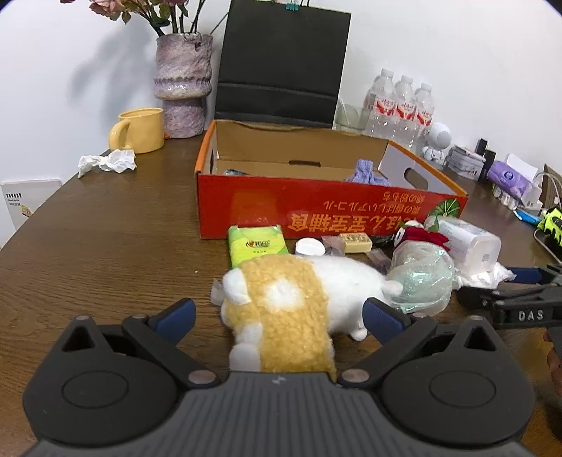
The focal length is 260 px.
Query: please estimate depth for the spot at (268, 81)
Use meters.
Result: 0.469
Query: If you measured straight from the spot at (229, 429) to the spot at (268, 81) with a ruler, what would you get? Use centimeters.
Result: 55.4
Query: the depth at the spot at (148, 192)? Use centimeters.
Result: 31.8
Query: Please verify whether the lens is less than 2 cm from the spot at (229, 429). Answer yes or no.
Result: No.
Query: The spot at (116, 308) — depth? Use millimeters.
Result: 171
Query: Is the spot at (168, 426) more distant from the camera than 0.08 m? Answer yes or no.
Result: No.
